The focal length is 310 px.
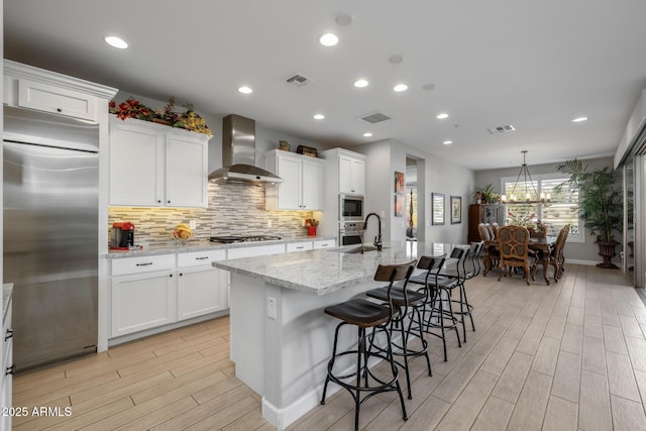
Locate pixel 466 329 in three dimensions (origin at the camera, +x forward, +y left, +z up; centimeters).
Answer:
(345, -159, -126)

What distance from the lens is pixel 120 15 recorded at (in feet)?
7.33

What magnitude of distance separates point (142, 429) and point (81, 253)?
1.64 m

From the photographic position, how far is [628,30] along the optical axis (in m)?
2.42

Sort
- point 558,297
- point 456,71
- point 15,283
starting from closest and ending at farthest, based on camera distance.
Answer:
point 15,283 < point 456,71 < point 558,297

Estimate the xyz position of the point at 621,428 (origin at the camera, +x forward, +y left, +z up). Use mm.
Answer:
(1906, -1828, -1305)

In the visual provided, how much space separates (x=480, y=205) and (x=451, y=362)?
709 centimetres

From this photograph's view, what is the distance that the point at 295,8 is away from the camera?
218cm

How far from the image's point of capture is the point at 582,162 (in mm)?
7734

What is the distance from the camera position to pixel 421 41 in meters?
2.57

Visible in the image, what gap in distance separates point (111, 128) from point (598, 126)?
6.75 metres

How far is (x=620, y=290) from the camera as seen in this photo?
199 inches

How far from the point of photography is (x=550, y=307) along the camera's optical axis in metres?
4.22

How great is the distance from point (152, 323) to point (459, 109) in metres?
4.48

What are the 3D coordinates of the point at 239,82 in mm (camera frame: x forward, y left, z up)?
(3312, 887, 1419)

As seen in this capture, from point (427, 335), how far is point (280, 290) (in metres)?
2.08

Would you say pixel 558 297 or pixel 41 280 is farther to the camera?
pixel 558 297

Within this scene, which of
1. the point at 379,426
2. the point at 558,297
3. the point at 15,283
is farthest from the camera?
the point at 558,297

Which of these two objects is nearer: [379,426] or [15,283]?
[379,426]

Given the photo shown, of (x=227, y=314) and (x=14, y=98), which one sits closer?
(x=14, y=98)

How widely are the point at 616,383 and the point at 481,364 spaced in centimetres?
93

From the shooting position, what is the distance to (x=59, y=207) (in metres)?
2.62

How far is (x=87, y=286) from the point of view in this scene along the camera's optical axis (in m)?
2.76
